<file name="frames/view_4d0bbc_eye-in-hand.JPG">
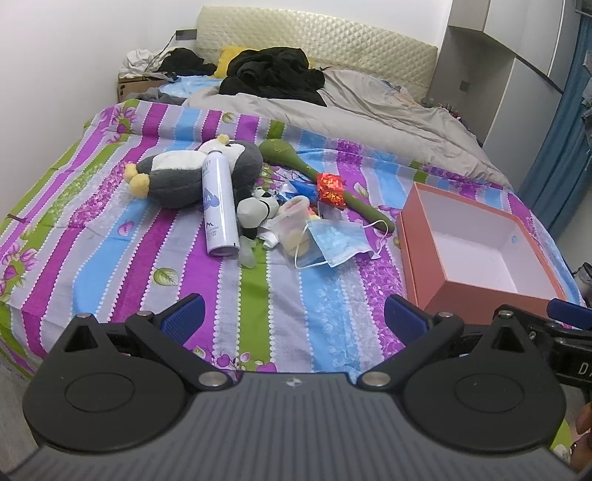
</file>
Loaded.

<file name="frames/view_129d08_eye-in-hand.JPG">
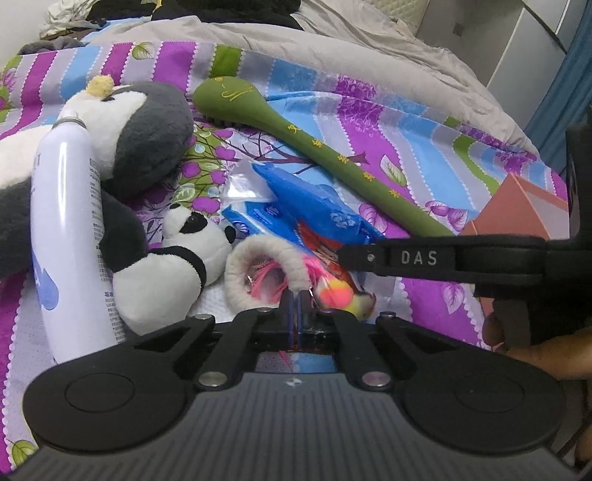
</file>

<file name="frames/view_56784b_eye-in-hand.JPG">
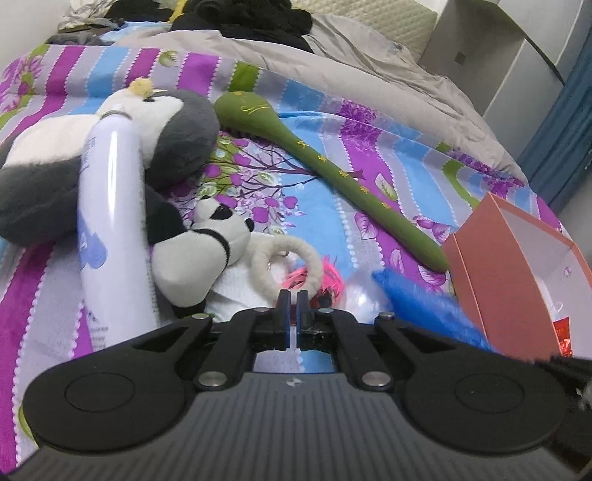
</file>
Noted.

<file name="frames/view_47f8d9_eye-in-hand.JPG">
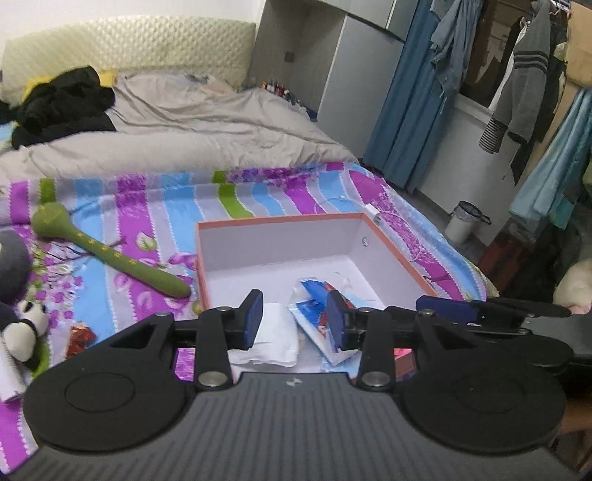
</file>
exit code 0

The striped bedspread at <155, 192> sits 602 mm from the camera.
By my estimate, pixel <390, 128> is 2337 mm from the camera.
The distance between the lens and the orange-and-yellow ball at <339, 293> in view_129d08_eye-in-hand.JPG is 168 mm.
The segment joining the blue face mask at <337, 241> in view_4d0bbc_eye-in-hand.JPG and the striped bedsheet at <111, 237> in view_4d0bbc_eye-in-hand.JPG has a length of 451 mm.
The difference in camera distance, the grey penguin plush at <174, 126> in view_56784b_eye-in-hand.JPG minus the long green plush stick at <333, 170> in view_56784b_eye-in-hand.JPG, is -134 mm.
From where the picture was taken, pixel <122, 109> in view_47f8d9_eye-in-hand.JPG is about 823 mm away.
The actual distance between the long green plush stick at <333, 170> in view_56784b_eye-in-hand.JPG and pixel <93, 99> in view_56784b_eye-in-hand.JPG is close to 484 mm.
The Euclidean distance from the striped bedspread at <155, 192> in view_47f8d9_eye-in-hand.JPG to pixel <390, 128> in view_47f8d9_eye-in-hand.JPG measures 2284 mm.
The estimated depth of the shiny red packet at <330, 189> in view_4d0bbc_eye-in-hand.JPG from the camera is 577 mm.
